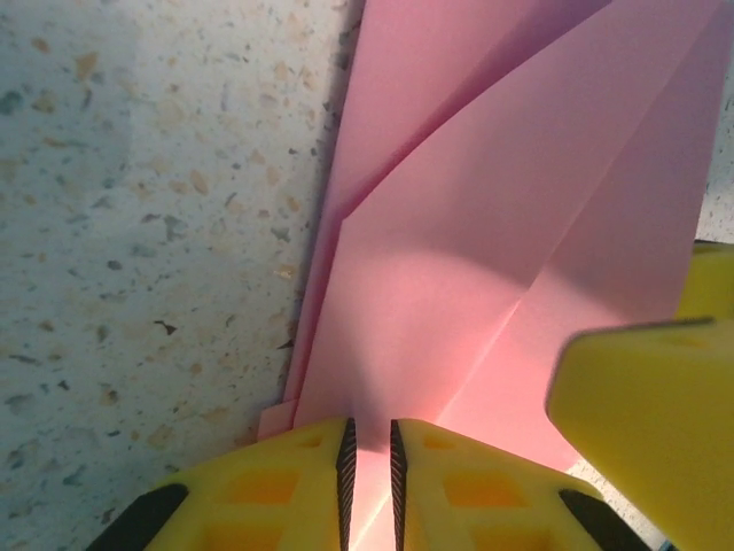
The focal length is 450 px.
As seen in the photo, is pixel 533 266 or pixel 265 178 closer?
pixel 265 178

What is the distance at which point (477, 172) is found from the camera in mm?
90

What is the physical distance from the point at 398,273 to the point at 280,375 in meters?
0.029

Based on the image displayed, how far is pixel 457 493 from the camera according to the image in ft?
0.225

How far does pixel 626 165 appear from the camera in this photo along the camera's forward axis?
11.9 cm

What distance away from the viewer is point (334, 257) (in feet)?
0.261

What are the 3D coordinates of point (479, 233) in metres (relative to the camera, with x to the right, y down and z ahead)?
(0.024, -0.009, 0.096)

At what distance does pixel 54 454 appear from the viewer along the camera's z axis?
0.063 m

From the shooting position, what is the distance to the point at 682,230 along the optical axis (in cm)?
12.5

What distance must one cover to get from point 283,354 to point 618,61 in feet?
0.325

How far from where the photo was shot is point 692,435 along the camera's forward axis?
0.177 ft

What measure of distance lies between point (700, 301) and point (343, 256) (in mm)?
93

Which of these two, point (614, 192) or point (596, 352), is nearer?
point (596, 352)

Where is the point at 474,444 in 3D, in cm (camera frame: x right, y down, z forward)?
(1.8, 2.9, 7.5)

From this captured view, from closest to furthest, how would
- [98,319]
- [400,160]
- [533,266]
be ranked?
[98,319] < [400,160] < [533,266]

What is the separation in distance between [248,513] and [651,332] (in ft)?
0.201

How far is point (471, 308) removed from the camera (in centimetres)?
10.2

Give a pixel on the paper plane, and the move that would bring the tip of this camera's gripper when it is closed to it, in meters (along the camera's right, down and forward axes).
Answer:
[482, 230], offset (0.023, -0.044, 0.003)
